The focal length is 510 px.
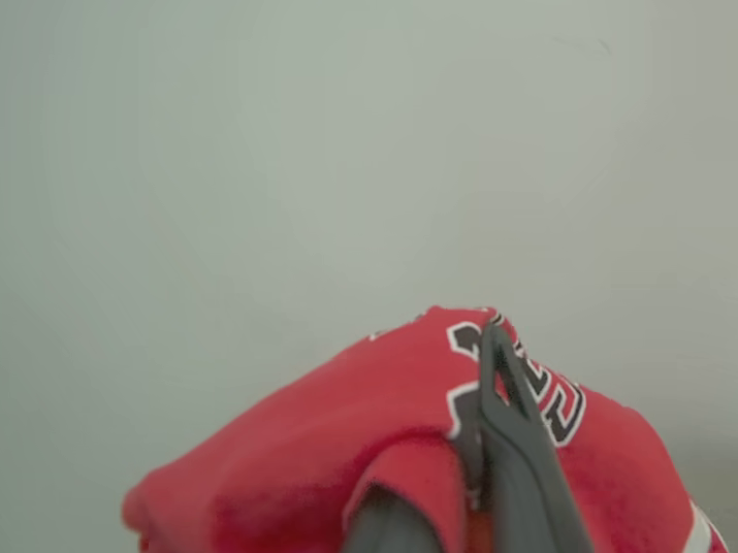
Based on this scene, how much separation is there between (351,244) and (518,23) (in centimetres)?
33.6

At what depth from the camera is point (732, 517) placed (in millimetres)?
398

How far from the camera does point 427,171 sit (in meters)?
0.638

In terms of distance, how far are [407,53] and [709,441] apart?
0.757 m

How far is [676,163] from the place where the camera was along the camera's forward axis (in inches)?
25.37

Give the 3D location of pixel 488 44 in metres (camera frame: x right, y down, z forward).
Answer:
(0.143, -0.279, 0.608)

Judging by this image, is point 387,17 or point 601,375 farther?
point 601,375

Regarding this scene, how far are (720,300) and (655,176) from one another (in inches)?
9.07

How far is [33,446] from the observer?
0.670 meters

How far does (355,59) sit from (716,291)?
1.990 feet

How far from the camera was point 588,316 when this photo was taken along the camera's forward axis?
27.12 inches

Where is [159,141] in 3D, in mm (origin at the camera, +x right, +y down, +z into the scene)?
(-221, -144, 613)

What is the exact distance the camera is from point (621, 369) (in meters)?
0.708

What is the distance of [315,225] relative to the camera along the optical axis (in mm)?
643

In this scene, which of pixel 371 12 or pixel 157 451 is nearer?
pixel 371 12

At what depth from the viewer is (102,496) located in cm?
69.2

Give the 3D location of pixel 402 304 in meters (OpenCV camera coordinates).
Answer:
(0.043, 0.037, 0.671)

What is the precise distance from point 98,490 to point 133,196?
1.214 feet

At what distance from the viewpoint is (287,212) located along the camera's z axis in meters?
0.638

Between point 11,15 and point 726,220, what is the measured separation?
2.908 ft
